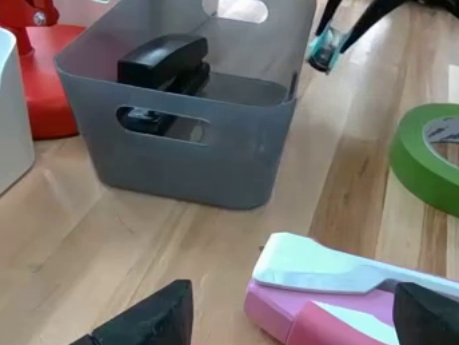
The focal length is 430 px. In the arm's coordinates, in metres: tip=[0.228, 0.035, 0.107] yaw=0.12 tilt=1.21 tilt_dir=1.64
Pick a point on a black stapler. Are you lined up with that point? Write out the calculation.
Black stapler: pixel (163, 59)
Spot straight below the gripper: below the image
Error right in the image ≈ -0.074 m
Error up in the image ≈ 0.248 m
Image right, in the arm's axes = (cos(yaw), sin(yaw)) = (cos(0.12), sin(0.12)) = (0.993, 0.120)
Image up, in the arm's axes = (-sin(yaw), cos(yaw)) = (-0.120, 0.993)
Move = error right · image right + error up · image up = -0.074 · (0.993, 0.120) + 0.248 · (-0.120, 0.993) = (-0.103, 0.237) m
Target = tip + move = (0.228, 0.035) + (-0.103, 0.237) = (0.125, 0.272) m
Length of the move = √((-0.103)² + 0.237²) = 0.258 m
Lined up (within 0.02 m)? 0.258 ≥ 0.02, so no
